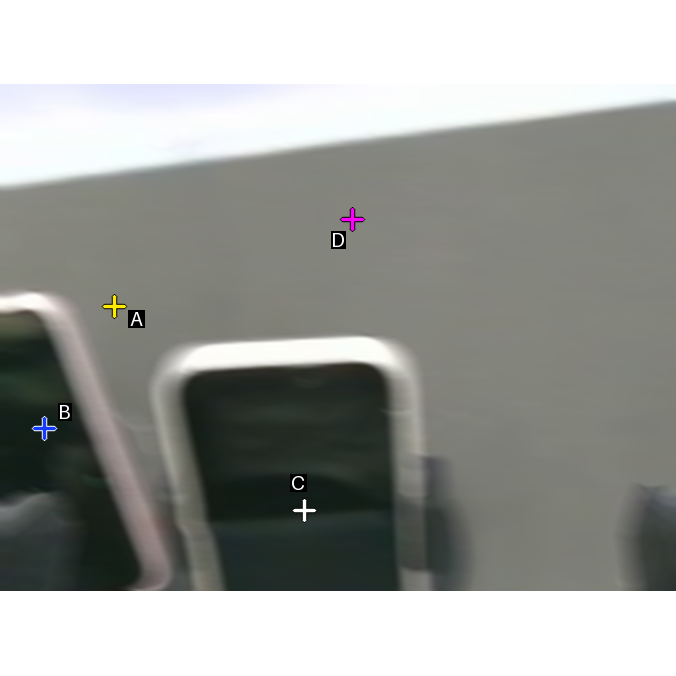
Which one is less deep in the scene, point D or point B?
point B
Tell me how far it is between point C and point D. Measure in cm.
33.4
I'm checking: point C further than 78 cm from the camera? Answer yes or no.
no
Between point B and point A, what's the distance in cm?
21.9
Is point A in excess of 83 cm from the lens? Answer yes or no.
no
